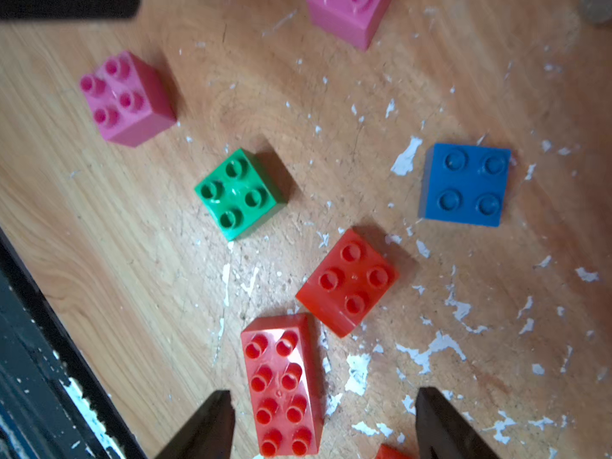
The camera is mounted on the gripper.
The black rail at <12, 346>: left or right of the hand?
Left

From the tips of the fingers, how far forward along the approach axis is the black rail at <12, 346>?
81 mm

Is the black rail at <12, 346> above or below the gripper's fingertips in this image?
Above

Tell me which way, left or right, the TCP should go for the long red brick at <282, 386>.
Left

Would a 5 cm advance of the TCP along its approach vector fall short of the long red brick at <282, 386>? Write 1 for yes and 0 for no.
0

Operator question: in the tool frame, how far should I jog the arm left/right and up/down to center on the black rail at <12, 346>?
215 mm left, 60 mm down

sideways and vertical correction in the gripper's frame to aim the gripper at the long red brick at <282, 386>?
22 mm left, 37 mm down

